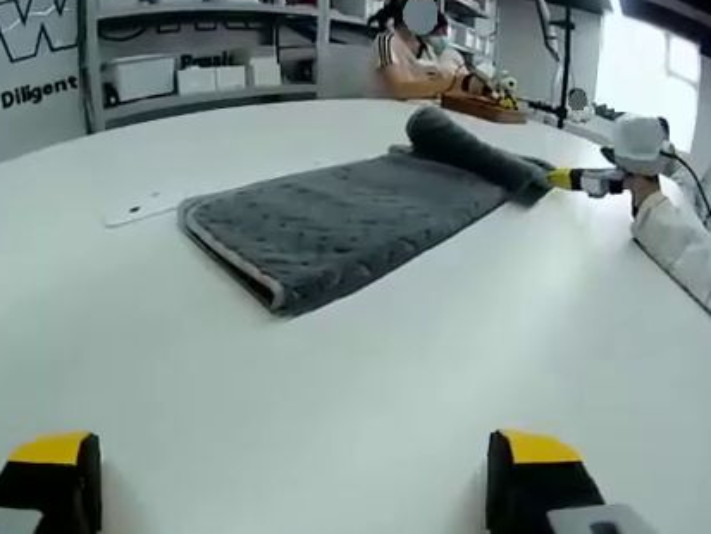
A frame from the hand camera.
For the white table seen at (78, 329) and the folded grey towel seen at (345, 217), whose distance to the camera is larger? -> The folded grey towel
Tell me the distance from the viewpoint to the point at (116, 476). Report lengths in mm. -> 98 millimeters
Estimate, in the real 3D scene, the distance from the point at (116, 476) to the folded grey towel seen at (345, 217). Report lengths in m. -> 0.228 meters
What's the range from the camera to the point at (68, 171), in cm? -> 40.1 centimeters
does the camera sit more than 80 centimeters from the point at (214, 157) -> No
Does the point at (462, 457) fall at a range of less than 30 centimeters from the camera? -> Yes
